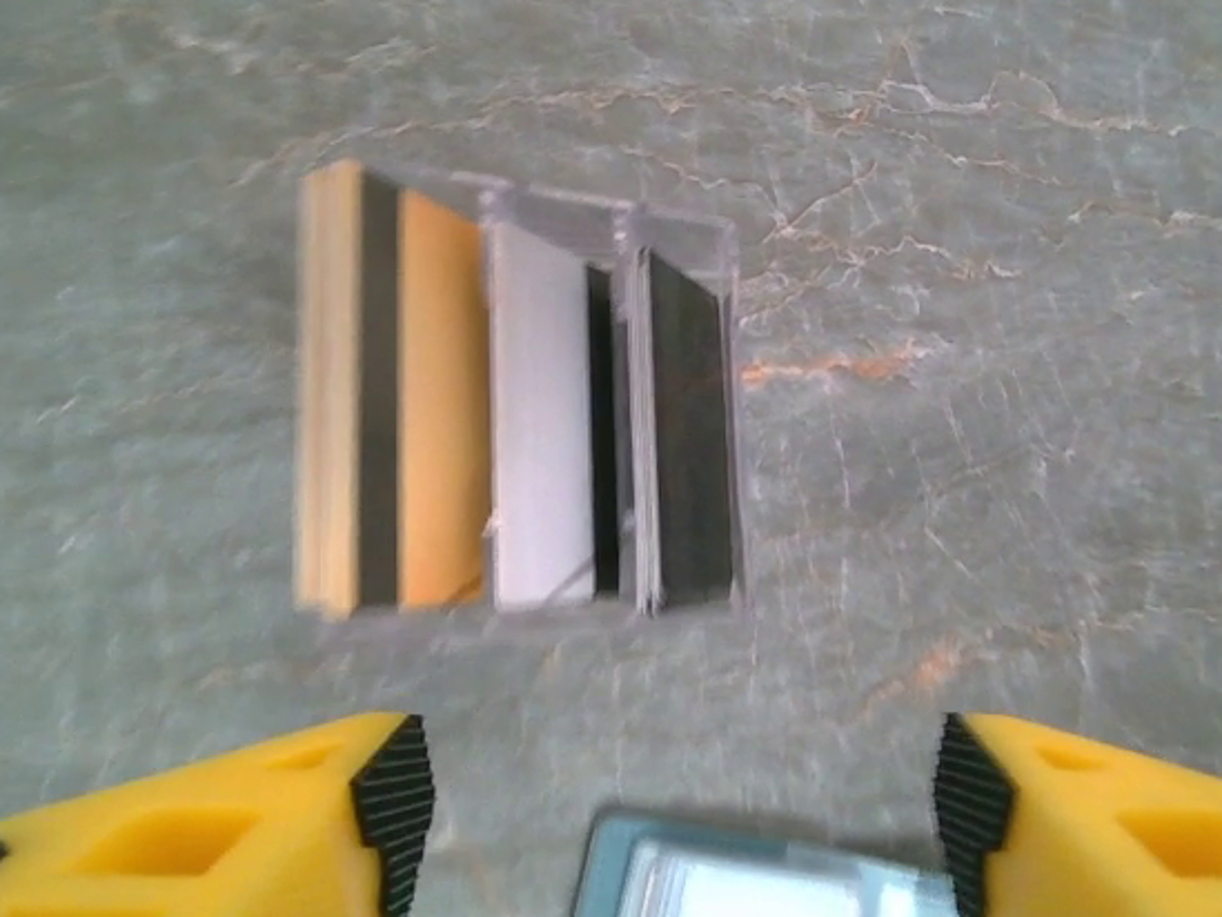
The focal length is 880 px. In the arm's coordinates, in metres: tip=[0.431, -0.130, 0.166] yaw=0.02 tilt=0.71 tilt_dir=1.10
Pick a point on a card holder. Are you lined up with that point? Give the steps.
Card holder: pixel (519, 450)
Going straight down, the gripper lands at: (477, 647)
Error right in the picture ≈ 0.001 m
Error up in the picture ≈ 0.046 m
Picture right, in the arm's axes = (cos(yaw), sin(yaw)) = (cos(0.02), sin(0.02)) = (1.000, 0.020)
Picture up, in the arm's axes = (-sin(yaw), cos(yaw)) = (-0.020, 1.000)
Move = error right · picture right + error up · picture up = 0.001 · (1.000, 0.020) + 0.046 · (-0.020, 1.000) = (0.000, 0.046) m
New position = tip + move = (0.431, -0.130) + (0.000, 0.046) = (0.431, -0.084) m
Length of the move = √(0.000² + 0.046²) = 0.046 m
Lined up (within 0.02 m)? 0.046 ≥ 0.02, so no
